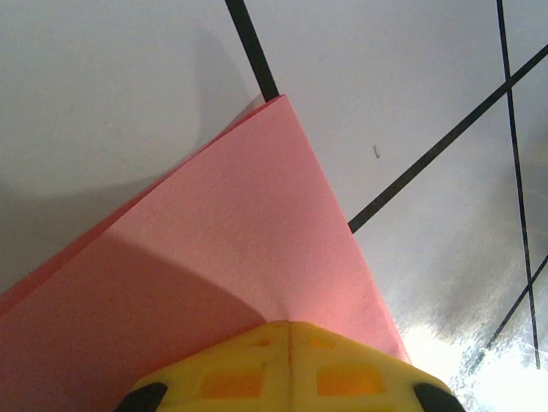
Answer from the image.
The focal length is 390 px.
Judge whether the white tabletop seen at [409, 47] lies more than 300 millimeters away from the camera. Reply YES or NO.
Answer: NO
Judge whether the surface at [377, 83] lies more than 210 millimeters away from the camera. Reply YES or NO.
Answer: NO
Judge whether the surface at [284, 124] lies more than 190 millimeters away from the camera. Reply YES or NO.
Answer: NO
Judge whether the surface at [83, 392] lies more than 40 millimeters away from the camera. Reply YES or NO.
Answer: YES
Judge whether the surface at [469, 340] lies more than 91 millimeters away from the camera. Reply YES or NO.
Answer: YES
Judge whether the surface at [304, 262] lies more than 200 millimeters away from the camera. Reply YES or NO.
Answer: NO
